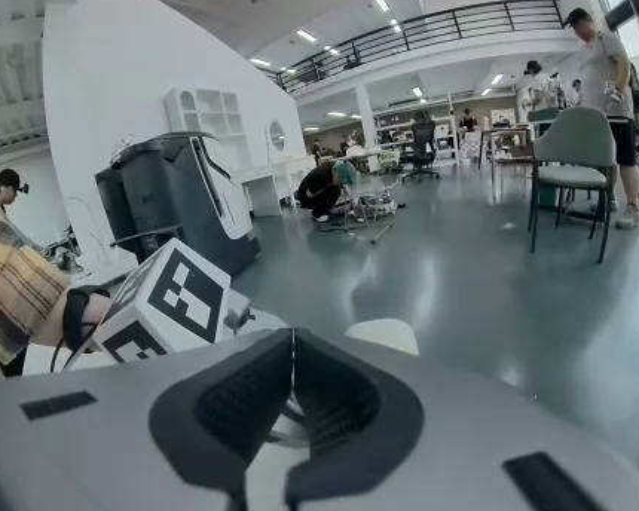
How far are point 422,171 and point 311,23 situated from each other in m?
5.948

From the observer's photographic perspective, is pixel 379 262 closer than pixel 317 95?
Yes

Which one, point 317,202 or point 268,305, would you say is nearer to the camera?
point 268,305

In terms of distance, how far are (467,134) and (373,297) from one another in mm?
5611

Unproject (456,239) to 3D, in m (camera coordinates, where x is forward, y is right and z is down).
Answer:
(1.469, 0.973, -0.086)

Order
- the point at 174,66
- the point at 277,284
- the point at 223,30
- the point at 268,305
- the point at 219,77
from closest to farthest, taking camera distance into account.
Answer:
1. the point at 268,305
2. the point at 277,284
3. the point at 174,66
4. the point at 219,77
5. the point at 223,30

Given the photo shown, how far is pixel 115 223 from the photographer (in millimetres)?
1234

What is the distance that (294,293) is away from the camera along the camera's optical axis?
49.11 inches

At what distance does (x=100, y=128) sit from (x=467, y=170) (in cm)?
565.5

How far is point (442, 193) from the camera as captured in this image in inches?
102.64

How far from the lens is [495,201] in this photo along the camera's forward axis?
1.986 meters

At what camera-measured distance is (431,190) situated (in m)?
2.831

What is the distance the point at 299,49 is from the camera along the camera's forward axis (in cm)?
596.9

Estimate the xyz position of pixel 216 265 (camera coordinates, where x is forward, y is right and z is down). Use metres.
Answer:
(1.347, -0.657, 0.075)

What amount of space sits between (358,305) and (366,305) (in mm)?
35

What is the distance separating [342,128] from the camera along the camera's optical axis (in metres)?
7.139

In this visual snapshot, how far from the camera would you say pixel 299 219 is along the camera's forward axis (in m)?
2.647

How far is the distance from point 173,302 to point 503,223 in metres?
2.092

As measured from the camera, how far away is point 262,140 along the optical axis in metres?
3.187

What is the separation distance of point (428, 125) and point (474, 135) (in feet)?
8.222

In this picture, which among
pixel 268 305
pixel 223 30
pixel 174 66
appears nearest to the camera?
pixel 268 305

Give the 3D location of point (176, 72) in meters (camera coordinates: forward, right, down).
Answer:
(1.793, -1.707, -2.157)

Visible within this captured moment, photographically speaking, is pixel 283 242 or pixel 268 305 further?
pixel 283 242
